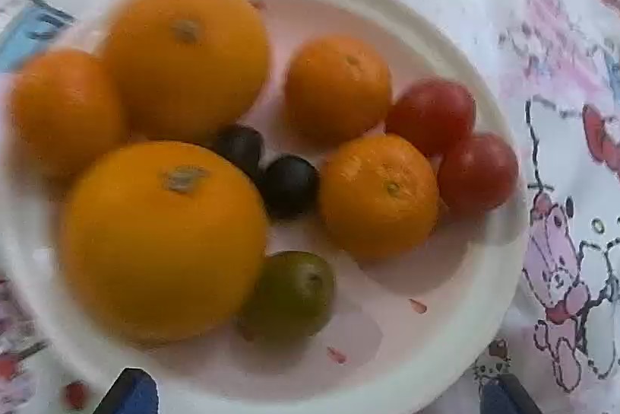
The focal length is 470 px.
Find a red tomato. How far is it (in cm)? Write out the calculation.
Pixel: (434, 113)
Edges: (402, 94), (468, 135)
Size in pixels = √((468 - 402)² + (135 - 94)²) = 78 px
Physical size ≈ 3.0 cm
Distance from the camera = focal length · physical size / size in pixels = 470 · 3.0 / 78 = 18.1 cm
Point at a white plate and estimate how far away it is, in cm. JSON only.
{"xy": [413, 318], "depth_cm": 16.7}
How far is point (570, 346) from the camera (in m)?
0.18
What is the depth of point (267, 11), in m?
0.19
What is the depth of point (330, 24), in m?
0.19
